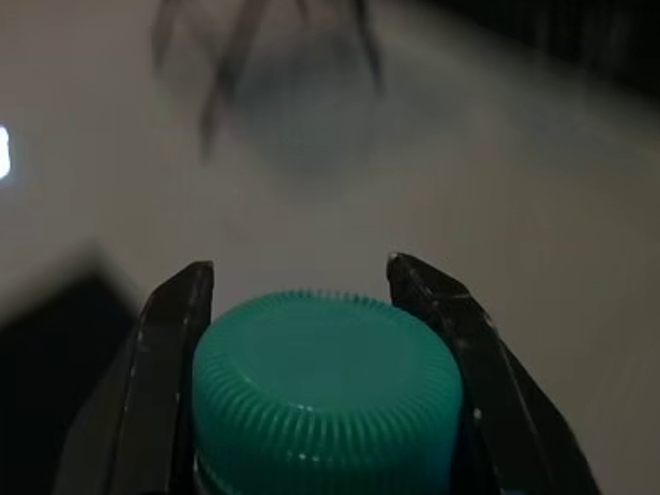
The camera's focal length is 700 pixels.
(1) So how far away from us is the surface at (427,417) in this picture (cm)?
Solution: 6.8 cm
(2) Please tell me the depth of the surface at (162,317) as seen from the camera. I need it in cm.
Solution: 8.7 cm
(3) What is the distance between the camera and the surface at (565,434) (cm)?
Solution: 7.7 cm
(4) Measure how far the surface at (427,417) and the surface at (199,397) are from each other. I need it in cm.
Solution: 2.2 cm
